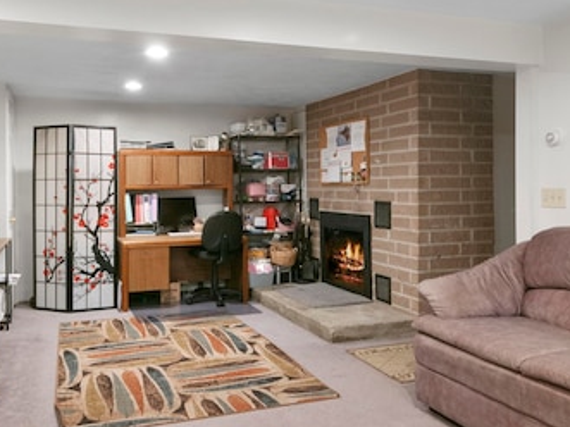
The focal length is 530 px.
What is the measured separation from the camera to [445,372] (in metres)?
2.92

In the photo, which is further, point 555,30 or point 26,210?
point 26,210

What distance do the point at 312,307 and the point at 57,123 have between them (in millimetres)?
3385

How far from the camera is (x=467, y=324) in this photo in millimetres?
2999

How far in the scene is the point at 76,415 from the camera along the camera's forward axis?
2.91m

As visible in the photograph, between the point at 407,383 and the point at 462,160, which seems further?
the point at 462,160

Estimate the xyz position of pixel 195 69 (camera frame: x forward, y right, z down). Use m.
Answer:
(4.26, -0.75, -1.20)

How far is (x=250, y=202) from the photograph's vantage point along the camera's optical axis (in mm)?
6348

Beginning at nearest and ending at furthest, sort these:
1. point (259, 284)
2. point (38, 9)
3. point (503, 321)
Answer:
point (38, 9) < point (503, 321) < point (259, 284)

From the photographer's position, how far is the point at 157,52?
11.7 ft

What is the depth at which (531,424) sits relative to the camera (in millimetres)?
2447

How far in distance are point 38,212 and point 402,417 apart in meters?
3.98

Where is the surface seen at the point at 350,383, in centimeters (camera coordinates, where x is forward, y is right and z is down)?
(351, 40, 106)

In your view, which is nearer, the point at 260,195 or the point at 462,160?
the point at 462,160

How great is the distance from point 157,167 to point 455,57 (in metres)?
3.41

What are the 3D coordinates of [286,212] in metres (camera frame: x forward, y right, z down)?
(6.69, 0.00, -0.03)

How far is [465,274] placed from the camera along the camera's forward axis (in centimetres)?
330

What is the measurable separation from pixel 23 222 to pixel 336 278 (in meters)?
3.45

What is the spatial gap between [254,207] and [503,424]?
4282 mm

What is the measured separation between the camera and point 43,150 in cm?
519

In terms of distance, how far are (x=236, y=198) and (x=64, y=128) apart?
215 centimetres

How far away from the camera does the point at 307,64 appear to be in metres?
4.21

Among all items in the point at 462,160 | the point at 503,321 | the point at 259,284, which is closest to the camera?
the point at 503,321
